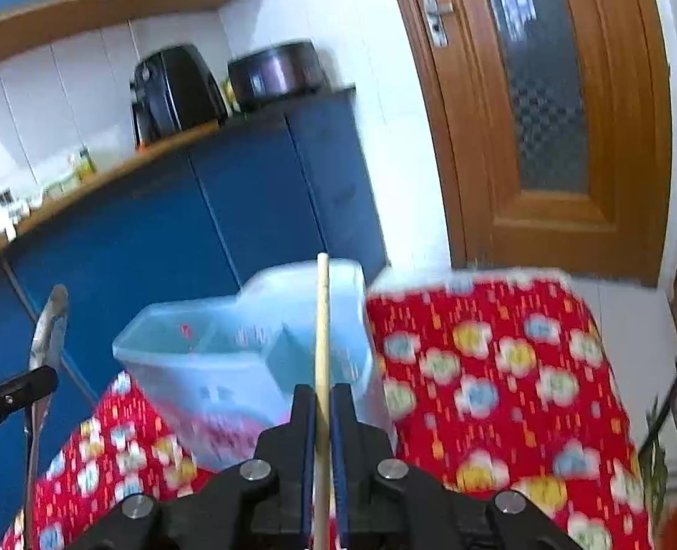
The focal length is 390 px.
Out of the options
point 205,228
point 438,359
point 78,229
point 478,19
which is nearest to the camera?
point 438,359

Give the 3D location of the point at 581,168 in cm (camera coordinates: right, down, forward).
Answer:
(81.5, -36.6, 106.3)

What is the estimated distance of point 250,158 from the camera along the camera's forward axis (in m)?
0.95

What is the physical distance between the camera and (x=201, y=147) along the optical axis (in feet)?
2.66

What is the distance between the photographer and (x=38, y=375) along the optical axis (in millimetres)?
171

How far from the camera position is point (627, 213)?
102.7cm

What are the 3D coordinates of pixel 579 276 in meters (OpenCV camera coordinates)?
(0.920, -0.007, 1.248)

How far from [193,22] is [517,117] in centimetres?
129.9

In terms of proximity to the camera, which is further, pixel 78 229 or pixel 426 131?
pixel 426 131

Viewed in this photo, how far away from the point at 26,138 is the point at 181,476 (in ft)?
3.64

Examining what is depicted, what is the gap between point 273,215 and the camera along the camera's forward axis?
1.04 metres

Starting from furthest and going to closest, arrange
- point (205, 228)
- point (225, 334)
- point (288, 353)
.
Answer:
point (205, 228) > point (225, 334) > point (288, 353)

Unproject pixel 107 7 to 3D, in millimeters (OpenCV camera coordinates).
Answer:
(-677, -830, 784)

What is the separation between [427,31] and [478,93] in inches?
10.60

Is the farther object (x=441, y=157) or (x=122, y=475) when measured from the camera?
(x=441, y=157)

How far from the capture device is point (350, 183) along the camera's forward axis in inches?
54.15

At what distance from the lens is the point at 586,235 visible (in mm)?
1160

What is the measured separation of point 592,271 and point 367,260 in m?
0.90

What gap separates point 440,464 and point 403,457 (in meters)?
0.03

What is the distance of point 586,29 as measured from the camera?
0.80m

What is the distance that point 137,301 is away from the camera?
707mm

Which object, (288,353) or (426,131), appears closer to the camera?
(288,353)

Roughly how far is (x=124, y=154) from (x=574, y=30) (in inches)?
59.22
